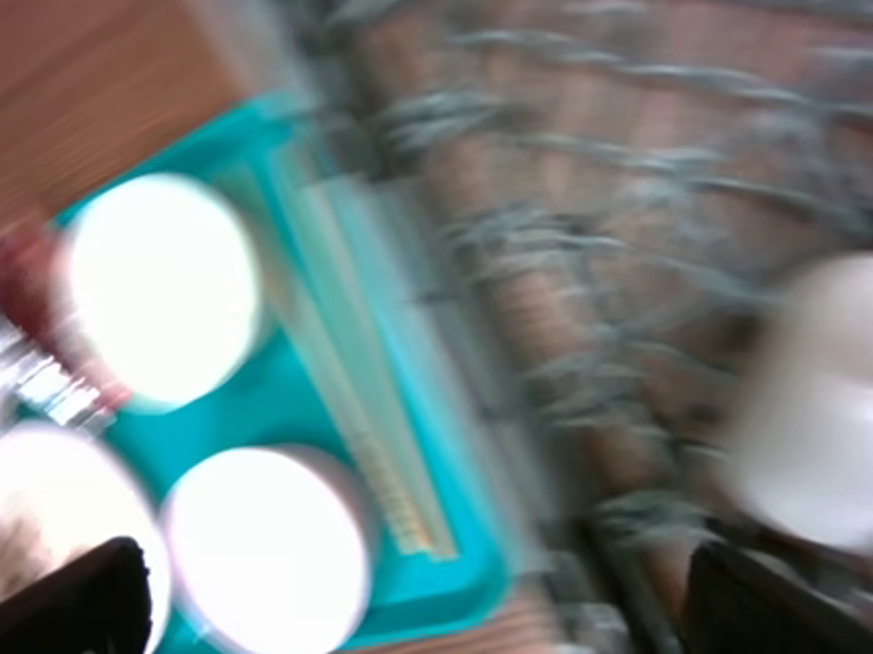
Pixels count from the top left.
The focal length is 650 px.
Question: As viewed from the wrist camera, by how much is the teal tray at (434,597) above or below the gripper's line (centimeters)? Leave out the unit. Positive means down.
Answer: 21.3

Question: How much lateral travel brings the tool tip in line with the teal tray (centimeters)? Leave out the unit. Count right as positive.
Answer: 1.0

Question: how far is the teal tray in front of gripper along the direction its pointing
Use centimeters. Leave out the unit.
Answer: 19.7

